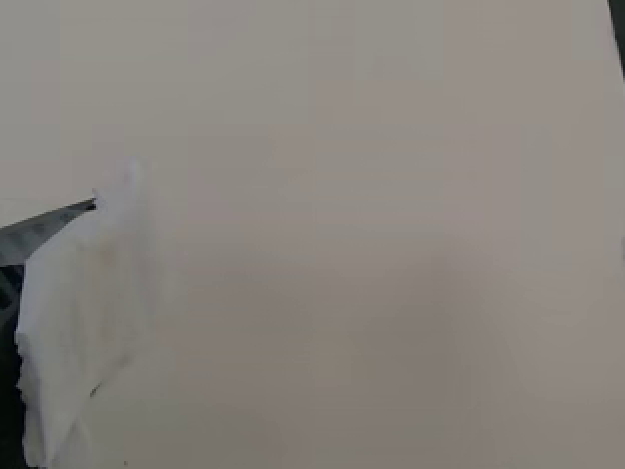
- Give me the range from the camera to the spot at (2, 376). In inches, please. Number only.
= 3.6
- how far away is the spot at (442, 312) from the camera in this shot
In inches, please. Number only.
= 12.6
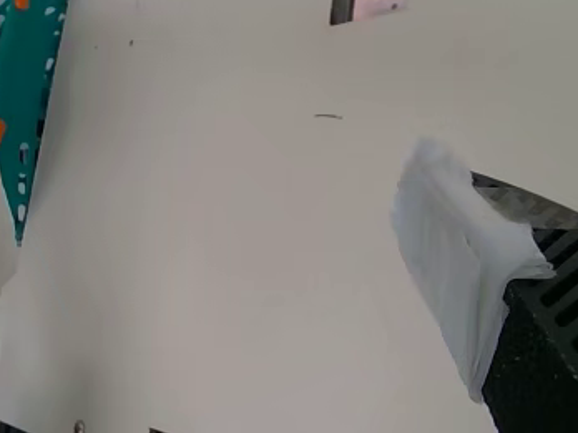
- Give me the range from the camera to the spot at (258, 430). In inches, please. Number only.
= 17.8
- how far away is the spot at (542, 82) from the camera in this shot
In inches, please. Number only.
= 15.0
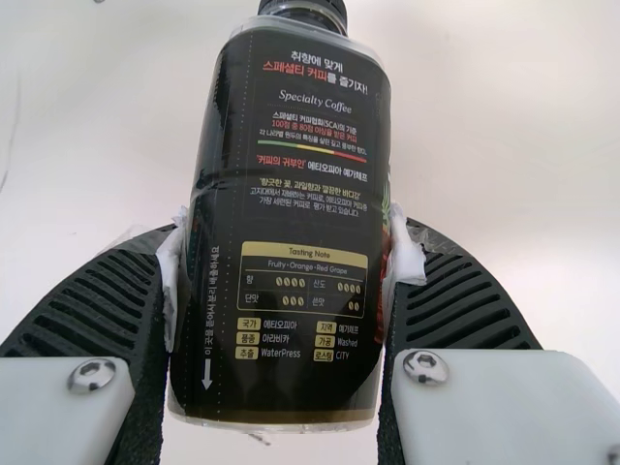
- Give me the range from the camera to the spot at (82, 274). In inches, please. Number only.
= 3.4
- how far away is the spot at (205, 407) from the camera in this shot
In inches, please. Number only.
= 3.4
